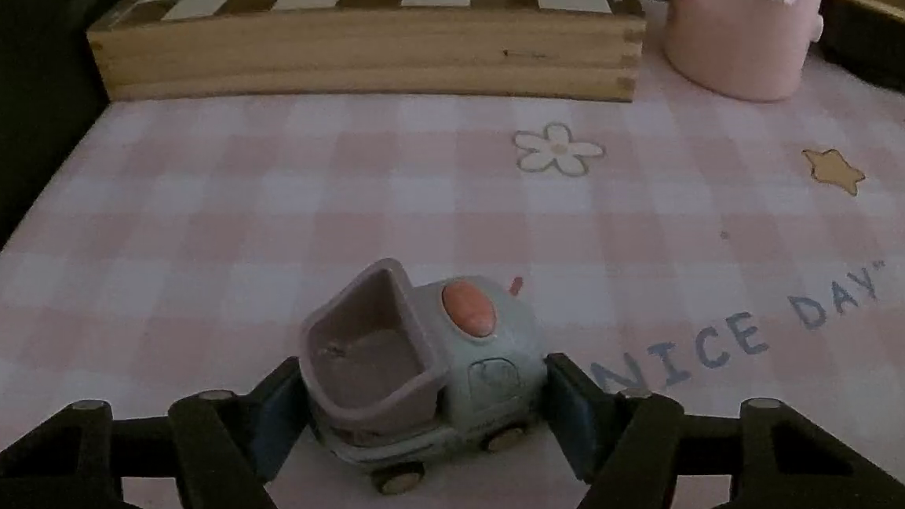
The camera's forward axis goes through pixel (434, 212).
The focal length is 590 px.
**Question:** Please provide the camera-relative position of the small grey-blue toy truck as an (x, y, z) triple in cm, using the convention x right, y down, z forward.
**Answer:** (-0.2, 3.0, 11.7)

